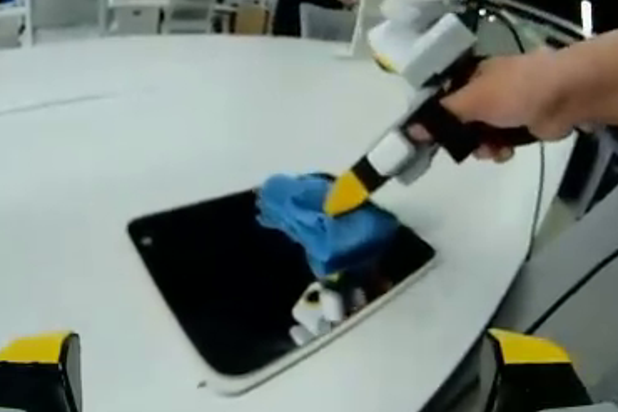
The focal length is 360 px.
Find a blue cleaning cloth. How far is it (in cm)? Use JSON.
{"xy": [346, 241], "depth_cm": 26.5}
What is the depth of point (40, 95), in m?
0.499
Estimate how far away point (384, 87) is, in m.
0.898
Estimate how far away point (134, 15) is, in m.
2.518
